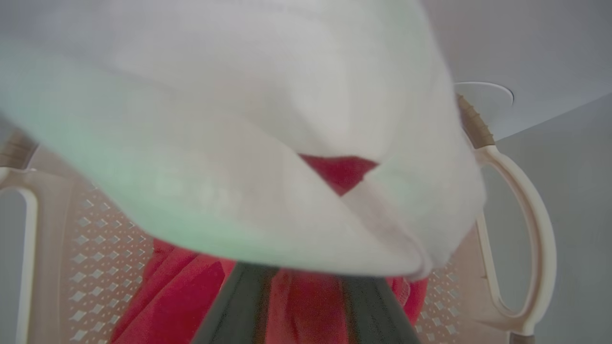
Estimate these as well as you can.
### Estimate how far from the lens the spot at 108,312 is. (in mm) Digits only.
173

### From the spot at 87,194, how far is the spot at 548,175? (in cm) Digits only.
52.5

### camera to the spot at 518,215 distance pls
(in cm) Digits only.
28.9

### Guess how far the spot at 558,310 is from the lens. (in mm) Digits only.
264

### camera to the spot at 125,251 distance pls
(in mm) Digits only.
201

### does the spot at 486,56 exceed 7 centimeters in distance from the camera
Yes

